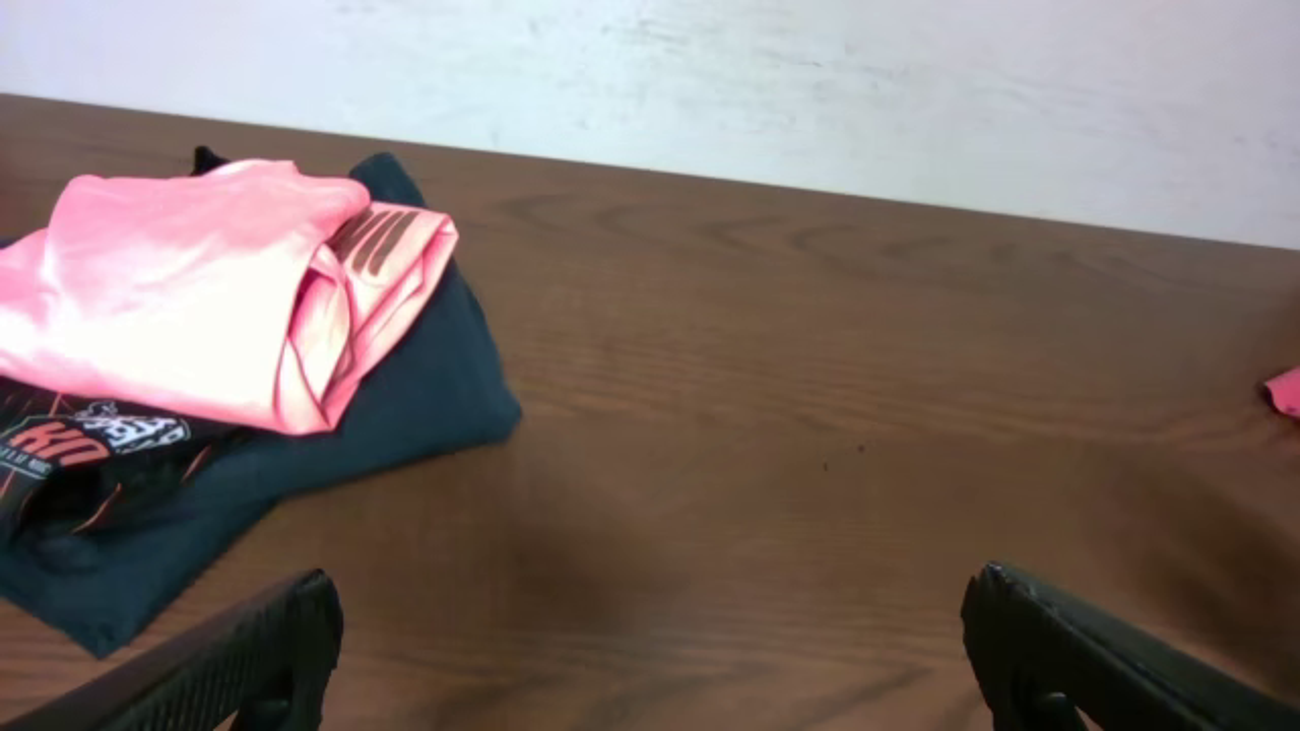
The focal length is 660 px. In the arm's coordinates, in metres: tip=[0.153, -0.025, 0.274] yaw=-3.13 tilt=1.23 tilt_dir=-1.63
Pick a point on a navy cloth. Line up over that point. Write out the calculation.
Navy cloth: pixel (96, 579)
Spot straight below the gripper: below the picture
Offset right in the picture ≈ -0.238 m
Offset up in the picture ≈ 0.111 m
Picture right, in the arm's axes = (cos(yaw), sin(yaw)) = (cos(-3.13), sin(-3.13)) = (-1.000, -0.012)
Picture up, in the arm's axes = (-sin(yaw), cos(yaw)) = (0.012, -1.000)
Move = offset right × picture right + offset up × picture up = -0.238 × (-1.000, -0.012) + 0.111 × (0.012, -1.000) = (0.239, -0.108) m
New position = tip + move = (0.153, -0.025) + (0.239, -0.108) = (0.392, -0.133) m
Distance to move = √(0.239² + (-0.108)²) = 0.262 m
Lined up already (within 0.02 m)? 0.262 ≥ 0.02, so no
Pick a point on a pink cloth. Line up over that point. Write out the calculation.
Pink cloth: pixel (214, 293)
Spot straight below the gripper: below the picture
Offset right in the picture ≈ -0.195 m
Offset up in the picture ≈ 0.210 m
Picture right, in the arm's axes = (cos(yaw), sin(yaw)) = (cos(-3.13), sin(-3.13)) = (-1.000, -0.012)
Picture up, in the arm's axes = (-sin(yaw), cos(yaw)) = (0.012, -1.000)
Move = offset right × picture right + offset up × picture up = -0.195 × (-1.000, -0.012) + 0.210 × (0.012, -1.000) = (0.198, -0.208) m
New position = tip + move = (0.153, -0.025) + (0.198, -0.208) = (0.351, -0.233) m
Distance to move = √(0.198² + (-0.208)²) = 0.287 m
Lined up already (within 0.02 m)? 0.287 ≥ 0.02, so no
